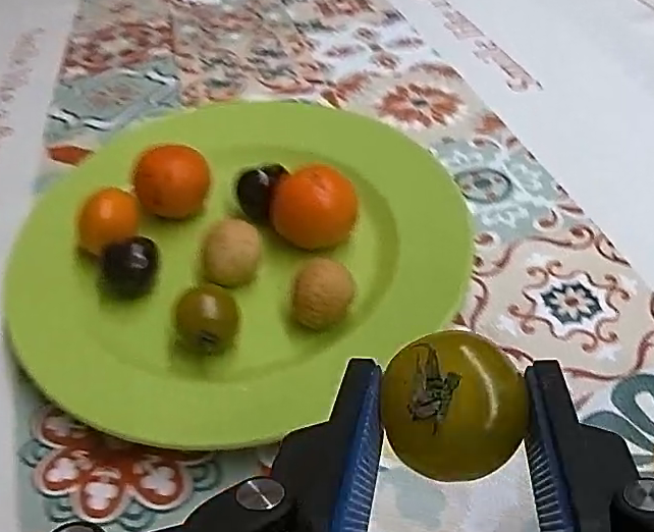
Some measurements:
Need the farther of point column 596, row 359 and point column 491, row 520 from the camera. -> point column 596, row 359
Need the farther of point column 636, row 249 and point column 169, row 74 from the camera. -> point column 169, row 74
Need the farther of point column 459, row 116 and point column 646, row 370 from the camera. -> point column 459, row 116
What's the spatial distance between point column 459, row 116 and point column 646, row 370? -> roughly 20.5 centimetres
